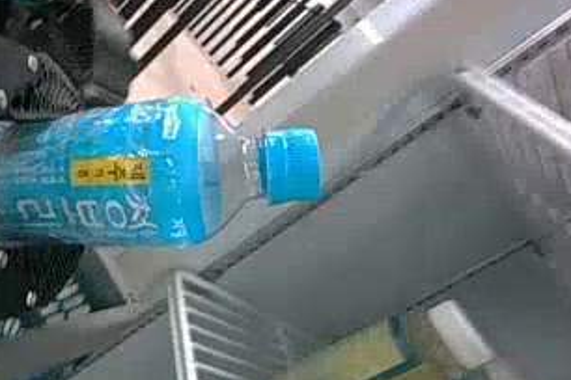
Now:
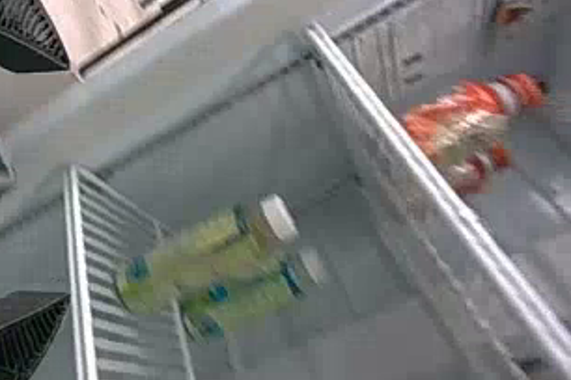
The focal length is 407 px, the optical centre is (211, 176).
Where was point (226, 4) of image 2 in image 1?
[341, 63]
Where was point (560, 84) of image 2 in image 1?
out of view
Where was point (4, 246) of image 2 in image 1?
[114, 359]
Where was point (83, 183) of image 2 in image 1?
[189, 290]
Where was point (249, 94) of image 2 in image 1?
[379, 162]
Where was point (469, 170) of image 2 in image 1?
out of view
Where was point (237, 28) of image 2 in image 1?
[359, 88]
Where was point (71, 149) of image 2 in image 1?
[176, 251]
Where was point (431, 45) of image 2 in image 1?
out of view
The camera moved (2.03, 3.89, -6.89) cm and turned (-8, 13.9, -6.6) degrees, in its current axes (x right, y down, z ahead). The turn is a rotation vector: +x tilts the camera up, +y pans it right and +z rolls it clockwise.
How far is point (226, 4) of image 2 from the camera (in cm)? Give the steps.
Match in image 1: (341, 63)
Lens distortion: small
Without the rotation = (341, 63) rotated by (8, -13.9, 6.6) degrees = (257, 17)
Disparity in x = 257 - 226 = 31 px
Pixels from centre = 257 - 211 = 46 px
Depth = (focal length × move right - pixels from centre × move ahead) / disparity = (407 × 2.03 - 46 × (-6.89)) / 31 = (826.21 - (-316.94)) / 31 = 1143.15 / 31 = 36.9 cm
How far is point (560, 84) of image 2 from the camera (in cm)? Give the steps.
Match in image 1: out of view, so can't triangulate
Depth ≈ 53.9 cm
